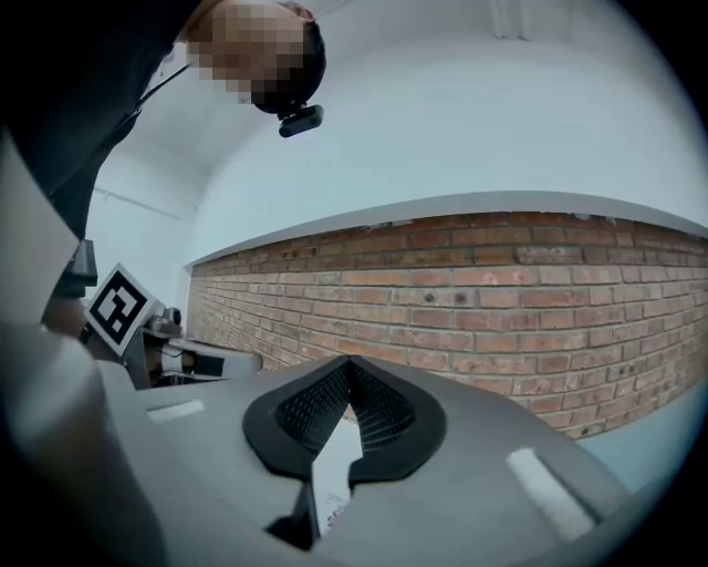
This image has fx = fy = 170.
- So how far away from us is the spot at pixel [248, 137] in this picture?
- It's roughly 1196 mm from the lens.
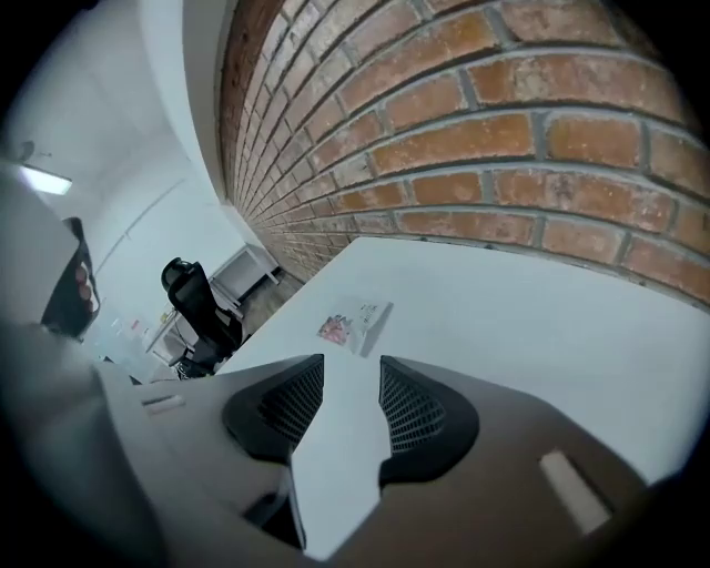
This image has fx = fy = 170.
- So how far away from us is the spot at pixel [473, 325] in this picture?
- It's roughly 153 mm from the lens.
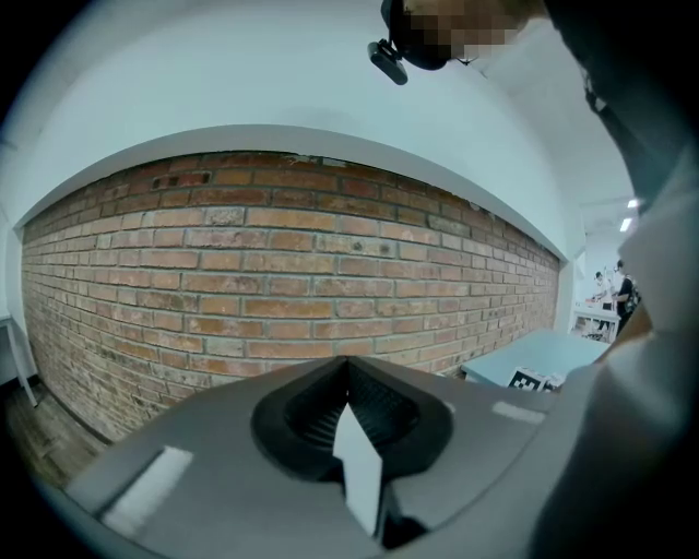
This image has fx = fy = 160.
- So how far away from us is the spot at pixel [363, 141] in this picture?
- It's roughly 305 mm from the lens.
